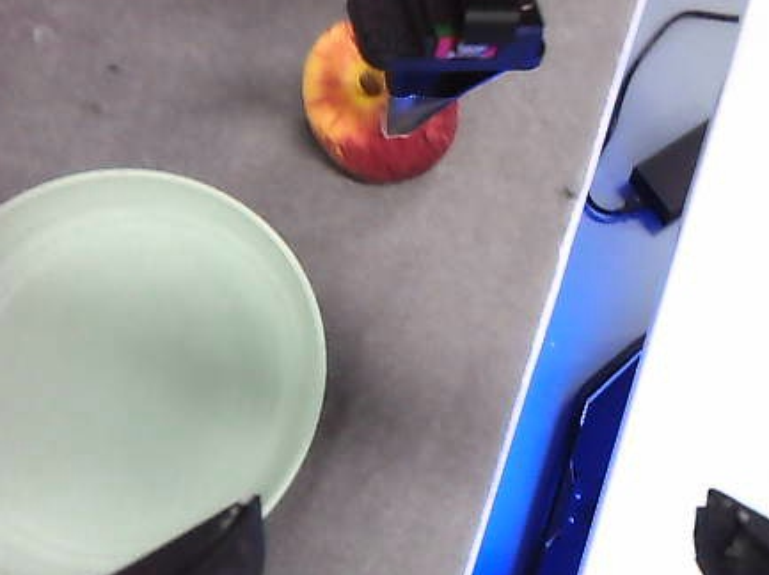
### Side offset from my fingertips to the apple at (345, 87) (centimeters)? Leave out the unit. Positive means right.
-5.9

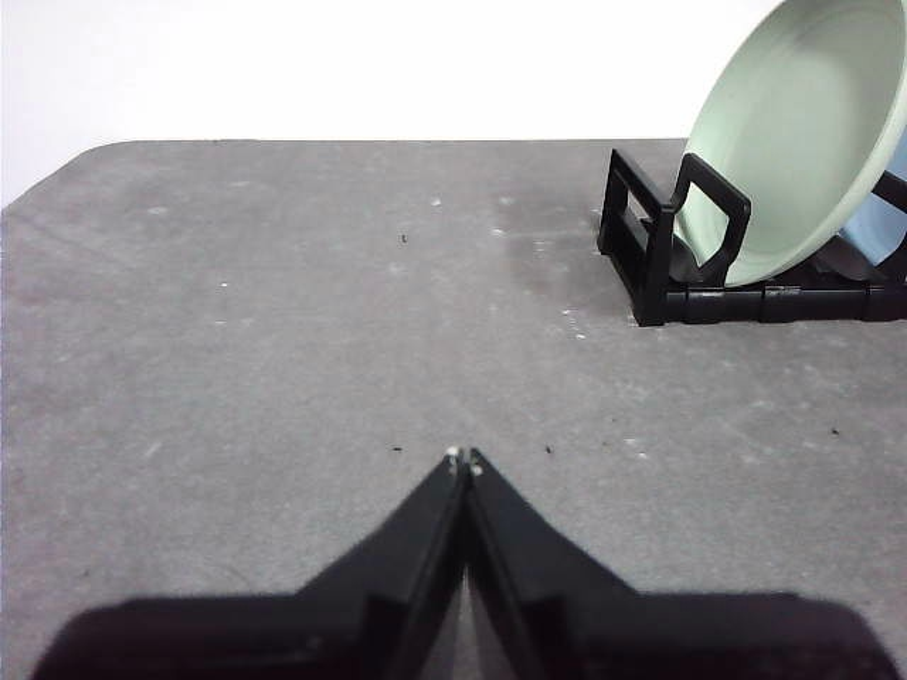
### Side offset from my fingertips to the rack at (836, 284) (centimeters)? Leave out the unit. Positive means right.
+23.7

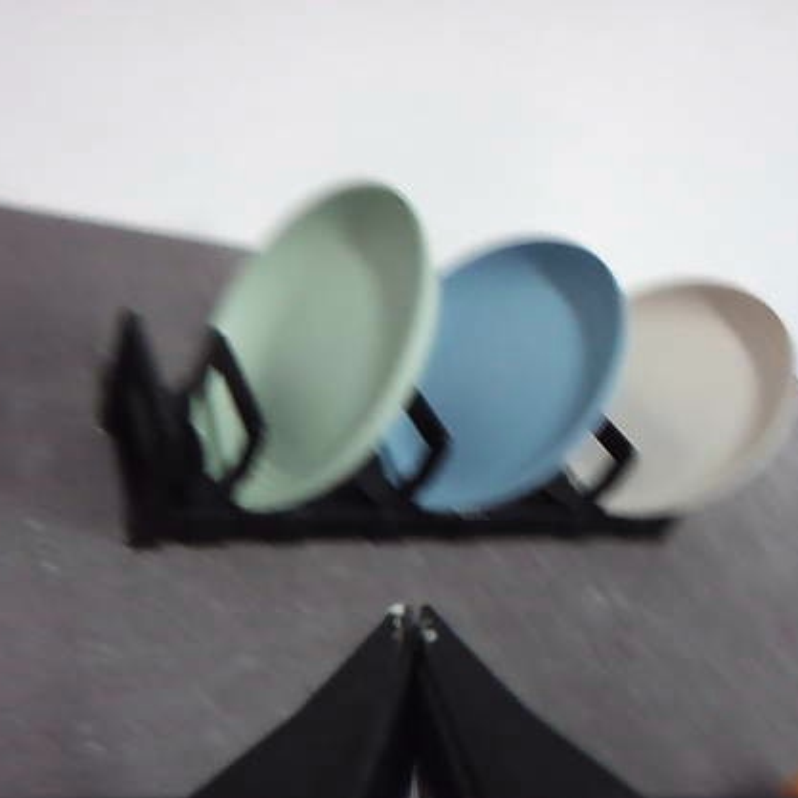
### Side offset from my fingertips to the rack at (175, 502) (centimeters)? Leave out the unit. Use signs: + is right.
-12.7

